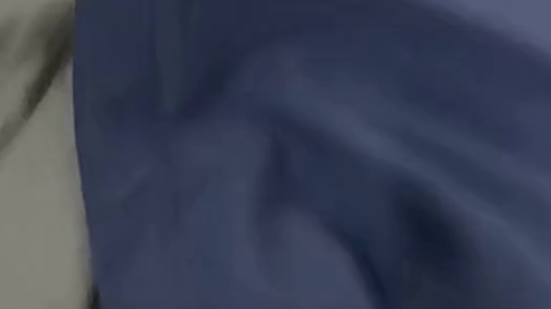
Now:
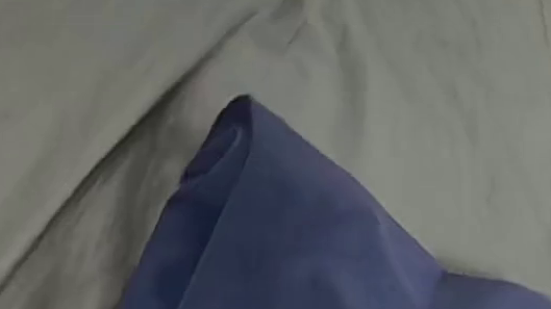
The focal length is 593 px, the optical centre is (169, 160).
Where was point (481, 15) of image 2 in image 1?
out of view
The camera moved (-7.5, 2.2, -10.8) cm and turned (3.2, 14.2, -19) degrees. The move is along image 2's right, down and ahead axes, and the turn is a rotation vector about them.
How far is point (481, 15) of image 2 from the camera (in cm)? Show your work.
Match in image 1: out of view, so can't triangulate
Estimated depth: about 42.6 cm
